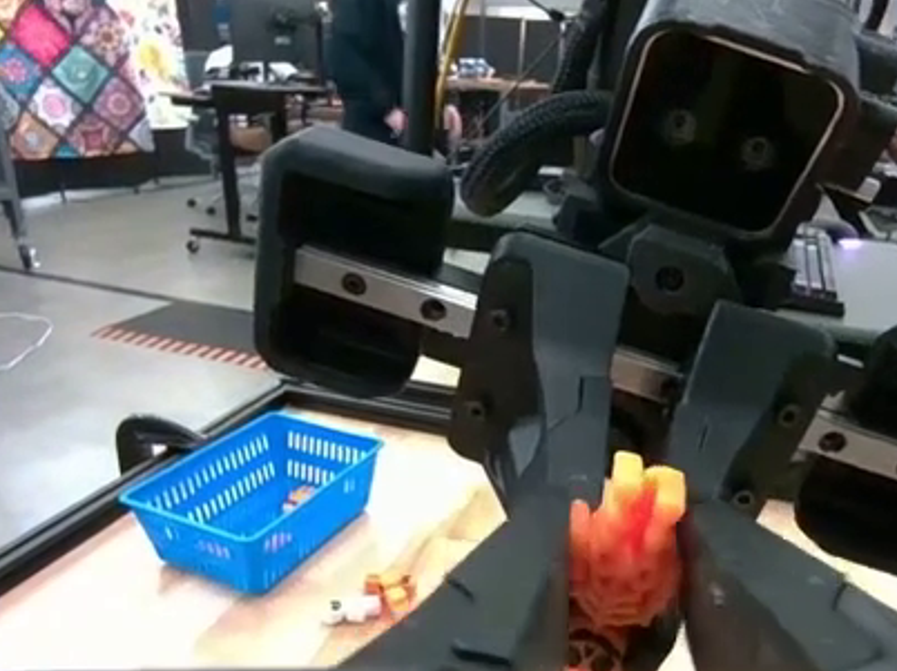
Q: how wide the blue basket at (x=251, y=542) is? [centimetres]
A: 15.9 centimetres
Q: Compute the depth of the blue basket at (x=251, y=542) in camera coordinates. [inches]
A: 17.7 inches
